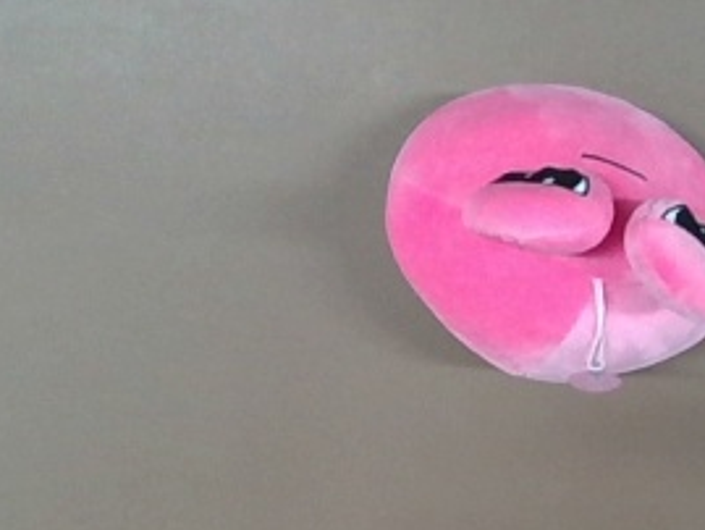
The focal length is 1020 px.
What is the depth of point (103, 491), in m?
0.65
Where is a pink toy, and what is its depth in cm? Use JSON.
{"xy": [567, 232], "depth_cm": 41.1}
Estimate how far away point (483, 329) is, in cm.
50.8
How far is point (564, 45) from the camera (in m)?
0.57
